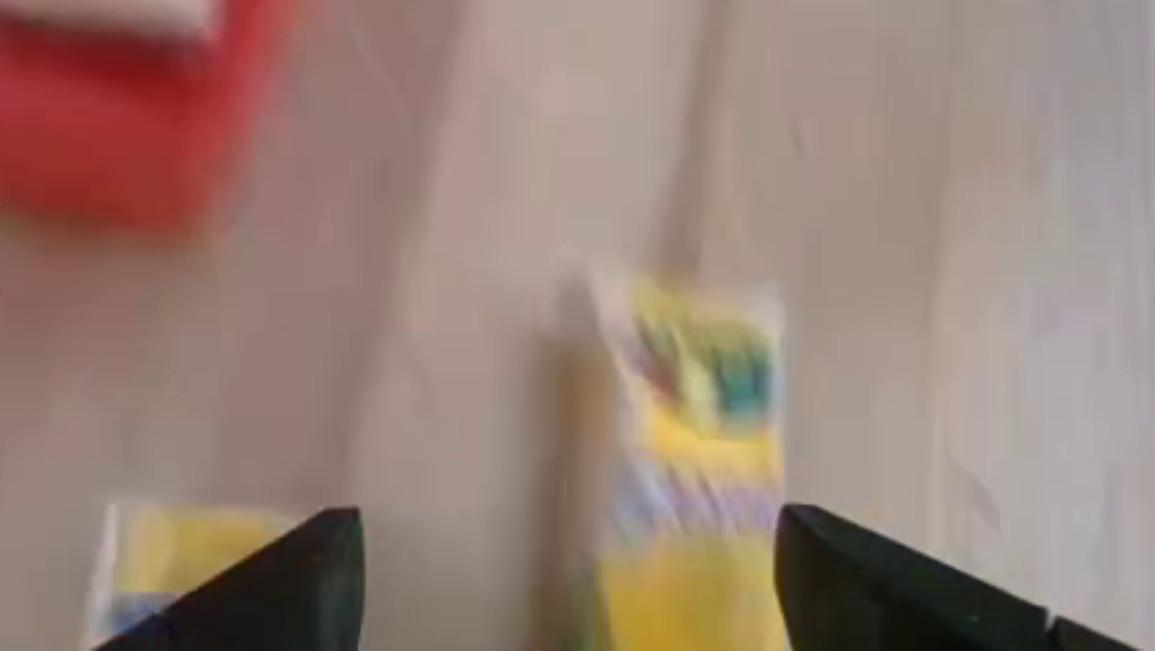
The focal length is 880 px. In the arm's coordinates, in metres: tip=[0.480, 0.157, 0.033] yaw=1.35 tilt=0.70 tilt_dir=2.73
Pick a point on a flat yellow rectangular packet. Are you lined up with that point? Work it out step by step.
Flat yellow rectangular packet: at (684, 579)
Spot straight below the gripper: (528, 569)
Gap right in the picture: about 0.016 m
Gap up in the picture: about -0.004 m
Picture right, in the arm's axes = (cos(yaw), sin(yaw)) = (cos(1.35), sin(1.35)) = (0.219, 0.976)
Picture up, in the arm's axes = (-sin(yaw), cos(yaw)) = (-0.976, 0.219)
Move = gap right * picture right + gap up * picture up = 0.016 * (0.219, 0.976) + (-0.004) * (-0.976, 0.219) = (0.007, 0.015) m
Target = tip + move = (0.480, 0.157) + (0.007, 0.015) = (0.487, 0.172) m
Length of the move = sqrt(0.007^2 + 0.015^2) = 0.017 m
Lined up (within 0.02 m)? 0.017 < 0.02, so yes
